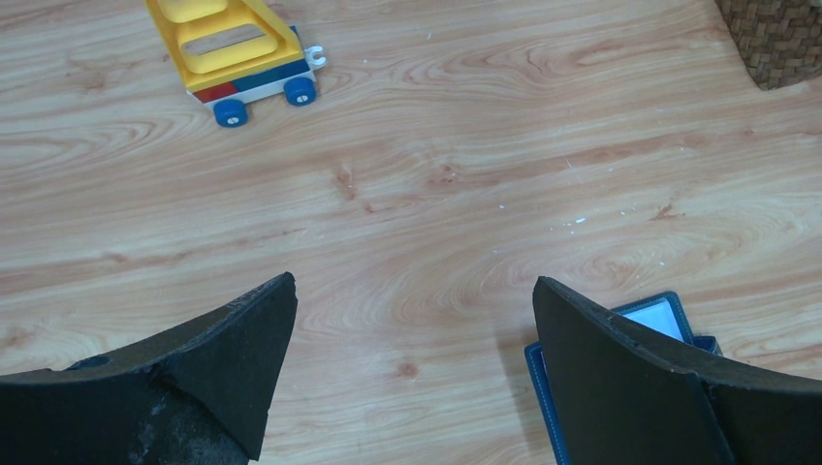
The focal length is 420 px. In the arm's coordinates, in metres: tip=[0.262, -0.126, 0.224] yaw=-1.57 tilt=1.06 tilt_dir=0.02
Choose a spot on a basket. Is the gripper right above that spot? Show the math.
Basket: pixel (774, 26)
Going straight down, the gripper lands at: (421, 299)
Error right in the picture ≈ 0.291 m
Error up in the picture ≈ 0.227 m
Picture right, in the arm's axes = (cos(yaw), sin(yaw)) = (cos(-1.57), sin(-1.57)) = (0.001, -1.000)
Picture up, in the arm's axes = (-sin(yaw), cos(yaw)) = (1.000, 0.001)
Move = error right × picture right + error up × picture up = 0.291 × (0.001, -1.000) + 0.227 × (1.000, 0.001) = (0.227, -0.291) m
Target = tip + move = (0.262, -0.126) + (0.227, -0.291) = (0.489, -0.417) m
Distance to move = √(0.227² + (-0.291)²) = 0.369 m
Lined up (within 0.02 m)? 0.369 ≥ 0.02, so no
